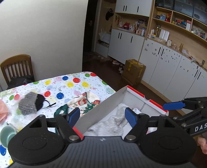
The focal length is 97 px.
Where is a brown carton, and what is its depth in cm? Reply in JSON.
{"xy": [133, 72], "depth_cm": 174.9}
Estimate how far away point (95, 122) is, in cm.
32.8
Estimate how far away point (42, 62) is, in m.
0.982
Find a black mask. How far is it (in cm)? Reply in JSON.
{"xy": [40, 102], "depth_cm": 35.7}
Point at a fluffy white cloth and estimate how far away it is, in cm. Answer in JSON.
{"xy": [111, 124], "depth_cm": 30.9}
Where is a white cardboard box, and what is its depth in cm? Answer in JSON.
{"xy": [103, 107], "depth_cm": 31.7}
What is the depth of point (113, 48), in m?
2.336
